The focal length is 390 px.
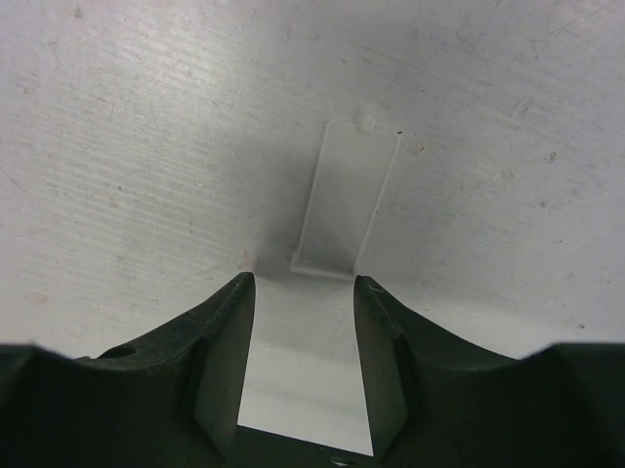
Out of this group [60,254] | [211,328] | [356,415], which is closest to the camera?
[211,328]

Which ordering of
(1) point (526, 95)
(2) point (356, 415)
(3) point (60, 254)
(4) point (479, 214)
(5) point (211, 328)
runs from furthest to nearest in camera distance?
(2) point (356, 415)
(3) point (60, 254)
(4) point (479, 214)
(1) point (526, 95)
(5) point (211, 328)

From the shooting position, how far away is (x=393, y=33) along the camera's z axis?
104 mm

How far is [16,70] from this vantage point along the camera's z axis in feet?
0.378

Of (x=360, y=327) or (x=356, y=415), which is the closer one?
(x=360, y=327)

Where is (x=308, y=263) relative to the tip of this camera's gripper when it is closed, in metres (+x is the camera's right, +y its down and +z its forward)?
(0.002, -0.006, 0.004)

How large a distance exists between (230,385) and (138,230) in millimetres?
77

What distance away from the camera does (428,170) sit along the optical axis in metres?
0.127

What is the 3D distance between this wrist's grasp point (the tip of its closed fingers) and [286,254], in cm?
1.2

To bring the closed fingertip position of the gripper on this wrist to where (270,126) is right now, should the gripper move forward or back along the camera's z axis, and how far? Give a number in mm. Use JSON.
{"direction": "back", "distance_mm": 28}

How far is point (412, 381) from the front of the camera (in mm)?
65

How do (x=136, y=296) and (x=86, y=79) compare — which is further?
(x=136, y=296)

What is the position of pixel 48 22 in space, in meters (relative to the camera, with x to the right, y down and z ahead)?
(-0.074, -0.059, 0.107)

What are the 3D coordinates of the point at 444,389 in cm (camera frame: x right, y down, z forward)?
(1.8, 2.1, 5.0)

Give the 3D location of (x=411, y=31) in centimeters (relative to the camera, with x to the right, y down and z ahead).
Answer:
(2.8, -5.5, 10.4)

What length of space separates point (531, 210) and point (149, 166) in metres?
0.134

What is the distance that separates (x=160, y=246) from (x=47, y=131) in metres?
0.055

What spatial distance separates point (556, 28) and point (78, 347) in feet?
0.770

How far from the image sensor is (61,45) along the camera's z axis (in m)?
0.110

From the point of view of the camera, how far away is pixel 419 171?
0.419ft

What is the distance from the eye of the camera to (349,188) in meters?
0.133

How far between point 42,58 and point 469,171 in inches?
5.37

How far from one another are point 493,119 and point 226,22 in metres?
0.083

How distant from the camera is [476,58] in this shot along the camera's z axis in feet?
0.351

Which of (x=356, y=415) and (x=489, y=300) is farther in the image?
(x=356, y=415)

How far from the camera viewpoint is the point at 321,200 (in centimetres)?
13.6

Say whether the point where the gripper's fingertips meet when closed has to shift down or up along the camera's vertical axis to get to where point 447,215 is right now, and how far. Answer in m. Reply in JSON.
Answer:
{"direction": "up", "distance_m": 0.025}
